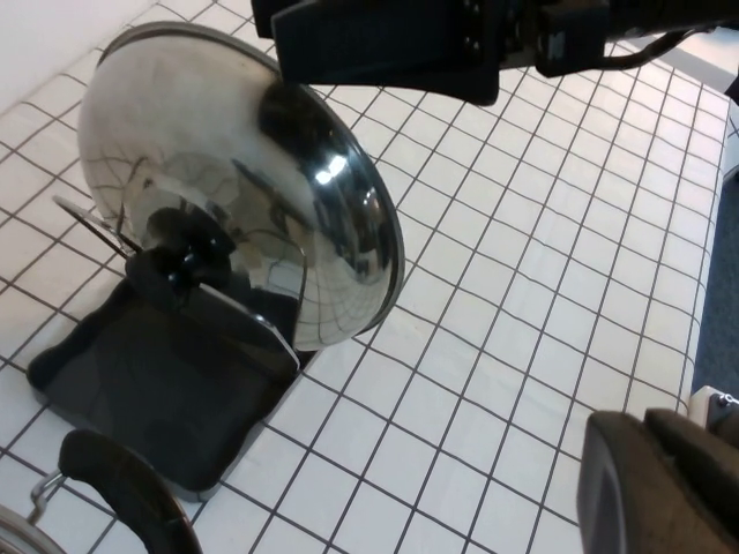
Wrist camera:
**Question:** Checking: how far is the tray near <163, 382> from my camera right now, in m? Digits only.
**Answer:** 0.499

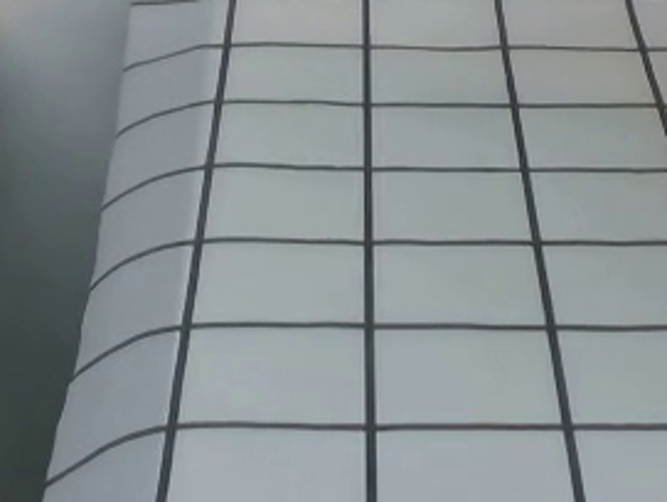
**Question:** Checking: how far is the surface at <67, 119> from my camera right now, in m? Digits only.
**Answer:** 0.632

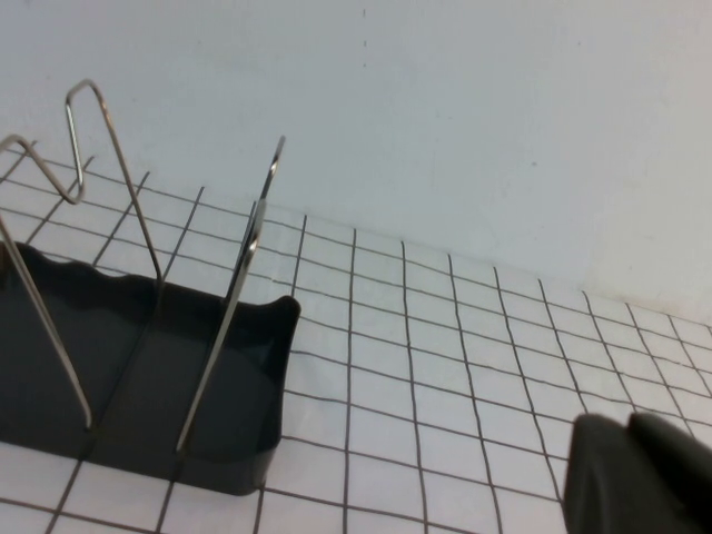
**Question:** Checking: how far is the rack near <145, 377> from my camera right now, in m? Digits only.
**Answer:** 0.423

